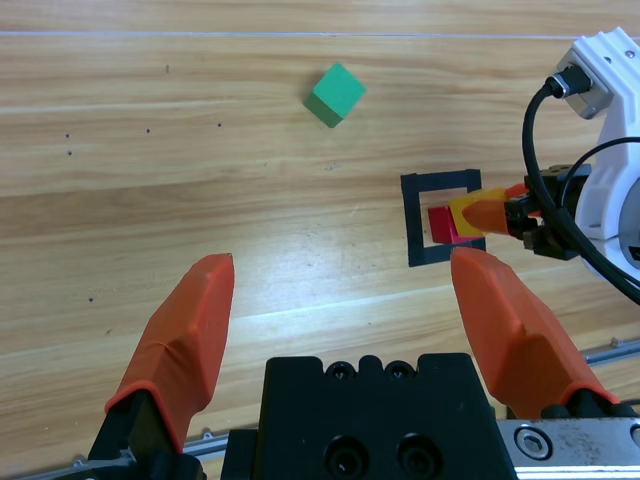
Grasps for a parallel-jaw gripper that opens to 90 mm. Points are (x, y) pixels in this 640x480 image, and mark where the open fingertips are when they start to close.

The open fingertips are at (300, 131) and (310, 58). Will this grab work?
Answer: No

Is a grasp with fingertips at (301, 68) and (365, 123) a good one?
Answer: Yes

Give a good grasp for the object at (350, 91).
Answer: [[308, 79], [353, 120]]

